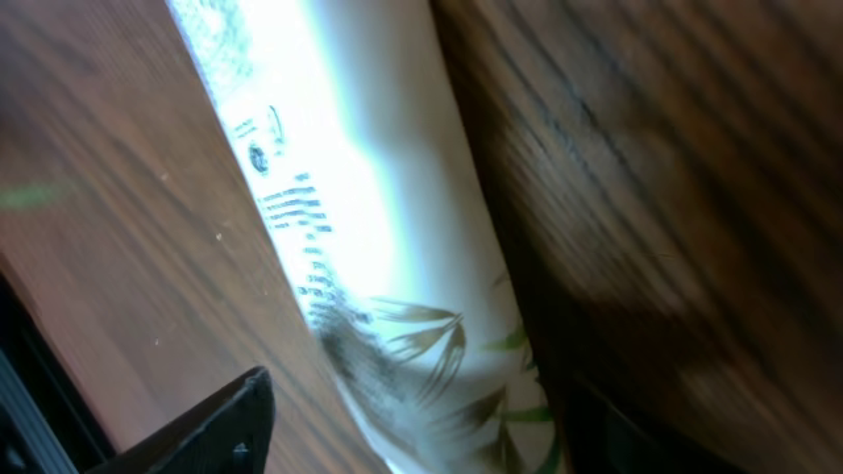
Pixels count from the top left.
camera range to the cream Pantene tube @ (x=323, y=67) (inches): 2
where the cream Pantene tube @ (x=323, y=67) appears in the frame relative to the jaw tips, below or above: above
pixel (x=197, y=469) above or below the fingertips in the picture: below
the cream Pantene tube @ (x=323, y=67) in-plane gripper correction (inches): left by 1, up by 3
